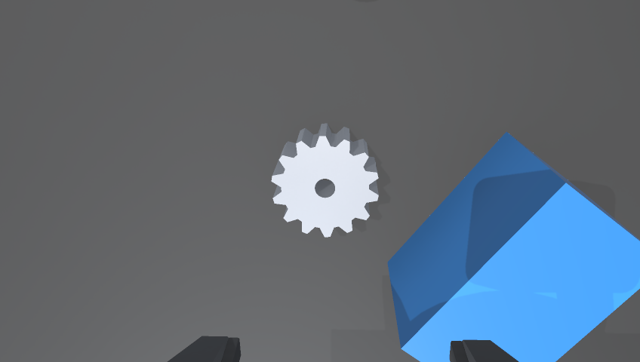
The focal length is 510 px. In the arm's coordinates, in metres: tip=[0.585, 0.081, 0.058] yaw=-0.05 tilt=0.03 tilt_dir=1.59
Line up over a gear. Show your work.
Gear: pixel (323, 195)
Where the gripper would land: (344, 162)
Error right in the picture ~ -0.008 m
Error up in the picture ~ -0.013 m
Picture right, in the arm's axes = (cos(yaw), sin(yaw)) = (cos(-0.05), sin(-0.05)) = (0.999, -0.050)
Picture up, in the arm's axes = (-sin(yaw), cos(yaw)) = (0.050, 0.999)
Move = error right * picture right + error up * picture up = -0.008 * (0.999, -0.050) + (-0.013) * (0.050, 0.999) = (-0.009, -0.013) m
New position = tip + move = (0.585, 0.081) + (-0.009, -0.013) = (0.576, 0.068) m
Distance to move = sqrt((-0.009)**2 + (-0.013)**2) = 0.016 m
Already lined up (within 0.02 m)? 0.016 < 0.02, so yes
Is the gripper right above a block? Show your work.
Block: pixel (512, 263)
Where the gripper would land: (344, 162)
Error right in the picture ~ 0.053 m
Error up in the picture ~ -0.020 m
Picture right, in the arm's axes = (cos(yaw), sin(yaw)) = (cos(-0.05), sin(-0.05)) = (0.999, -0.050)
Picture up, in the arm's axes = (-sin(yaw), cos(yaw)) = (0.050, 0.999)
Move = error right * picture right + error up * picture up = 0.053 * (0.999, -0.050) + (-0.020) * (0.050, 0.999) = (0.052, -0.023) m
New position = tip + move = (0.585, 0.081) + (0.052, -0.023) = (0.637, 0.058) m
Distance to move = sqrt(0.052**2 + (-0.023)**2) = 0.057 m
Lined up (within 0.02 m)? 0.057 >= 0.02, so no
